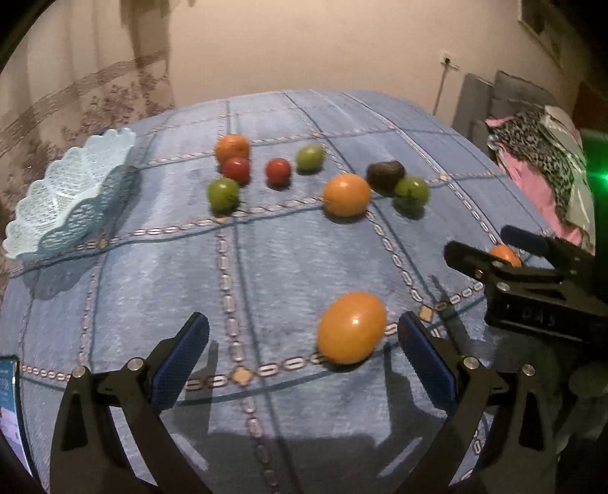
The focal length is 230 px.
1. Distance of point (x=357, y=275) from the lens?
16.2 centimeters
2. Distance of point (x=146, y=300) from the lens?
13.9 centimeters
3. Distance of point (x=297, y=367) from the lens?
12.1 centimeters
